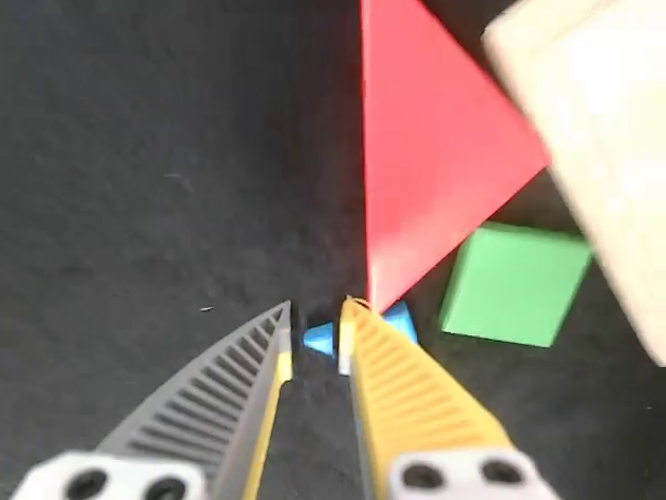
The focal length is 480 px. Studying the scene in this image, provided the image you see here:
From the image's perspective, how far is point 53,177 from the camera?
0.132 meters

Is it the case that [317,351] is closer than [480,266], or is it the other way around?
[480,266]

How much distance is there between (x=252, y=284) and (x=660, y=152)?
0.119 m

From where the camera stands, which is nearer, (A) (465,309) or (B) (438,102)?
(B) (438,102)

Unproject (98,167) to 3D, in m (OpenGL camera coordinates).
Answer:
(-0.064, 0.023, -0.130)

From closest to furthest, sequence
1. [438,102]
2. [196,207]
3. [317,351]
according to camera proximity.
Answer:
1. [438,102]
2. [196,207]
3. [317,351]

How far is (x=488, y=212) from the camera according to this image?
0.418 feet

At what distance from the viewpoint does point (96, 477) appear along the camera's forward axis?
70 millimetres

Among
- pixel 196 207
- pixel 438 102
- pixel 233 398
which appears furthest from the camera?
pixel 196 207

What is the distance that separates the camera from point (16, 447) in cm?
17.7

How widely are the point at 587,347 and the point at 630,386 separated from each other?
25 millimetres

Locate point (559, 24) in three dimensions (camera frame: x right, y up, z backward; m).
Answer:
(0.053, 0.053, -0.114)

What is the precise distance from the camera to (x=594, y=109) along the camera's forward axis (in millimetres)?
123

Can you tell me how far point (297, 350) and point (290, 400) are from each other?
0.021m

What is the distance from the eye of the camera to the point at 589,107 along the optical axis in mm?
123

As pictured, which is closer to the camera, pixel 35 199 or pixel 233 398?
pixel 233 398

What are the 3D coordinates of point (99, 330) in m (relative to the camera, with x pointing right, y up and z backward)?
(-0.075, -0.026, -0.154)

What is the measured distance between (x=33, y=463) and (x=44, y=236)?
10.0 centimetres

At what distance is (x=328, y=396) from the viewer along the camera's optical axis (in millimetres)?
167

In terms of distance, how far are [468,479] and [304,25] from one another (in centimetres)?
10.2

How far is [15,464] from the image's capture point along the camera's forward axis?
18.2 cm

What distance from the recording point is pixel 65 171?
0.131m
